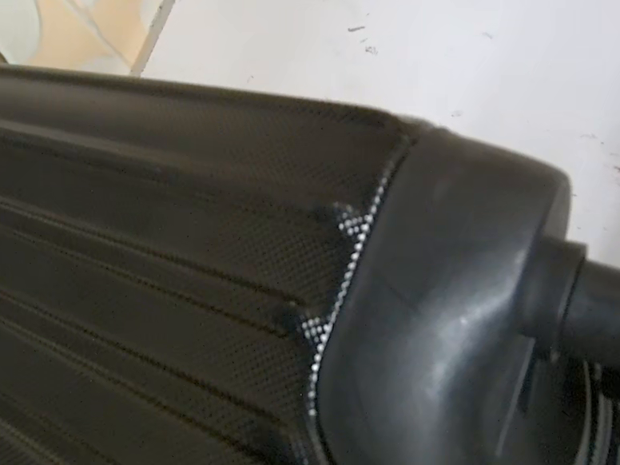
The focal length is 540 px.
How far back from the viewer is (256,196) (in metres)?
0.11

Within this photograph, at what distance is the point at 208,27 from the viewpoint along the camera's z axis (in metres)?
0.48

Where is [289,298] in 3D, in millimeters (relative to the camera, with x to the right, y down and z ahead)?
(-4, 12, 96)

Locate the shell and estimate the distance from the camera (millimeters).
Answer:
[51, 327], 123 millimeters

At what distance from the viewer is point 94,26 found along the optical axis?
493 mm

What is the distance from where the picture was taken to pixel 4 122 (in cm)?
15.9

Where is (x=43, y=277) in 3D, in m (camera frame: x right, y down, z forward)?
(-0.064, 0.011, 0.130)

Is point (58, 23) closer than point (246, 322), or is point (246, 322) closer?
point (246, 322)

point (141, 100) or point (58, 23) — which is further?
point (58, 23)

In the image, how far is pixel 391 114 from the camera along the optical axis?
10.5 cm

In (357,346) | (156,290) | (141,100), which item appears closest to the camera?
(357,346)

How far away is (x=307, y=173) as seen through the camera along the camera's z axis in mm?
105

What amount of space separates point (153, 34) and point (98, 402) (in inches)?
18.11

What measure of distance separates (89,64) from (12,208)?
394 millimetres

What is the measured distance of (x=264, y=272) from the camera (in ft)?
0.33

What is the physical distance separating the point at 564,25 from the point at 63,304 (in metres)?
0.32

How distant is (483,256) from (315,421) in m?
0.04

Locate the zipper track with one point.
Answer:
[605,460]

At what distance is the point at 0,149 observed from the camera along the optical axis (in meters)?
0.15
